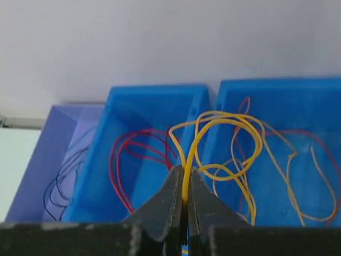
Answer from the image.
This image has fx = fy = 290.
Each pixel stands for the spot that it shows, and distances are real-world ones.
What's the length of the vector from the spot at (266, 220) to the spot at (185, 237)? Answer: 30.2 centimetres
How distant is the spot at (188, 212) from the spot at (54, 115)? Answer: 51.5 centimetres
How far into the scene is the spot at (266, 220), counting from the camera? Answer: 35.5 centimetres
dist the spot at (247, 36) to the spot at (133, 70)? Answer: 16.3 centimetres
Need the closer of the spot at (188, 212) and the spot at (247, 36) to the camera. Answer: the spot at (188, 212)
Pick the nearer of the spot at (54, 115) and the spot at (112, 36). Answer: the spot at (112, 36)
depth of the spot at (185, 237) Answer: 8.9 centimetres
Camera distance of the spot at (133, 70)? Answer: 37.7 centimetres
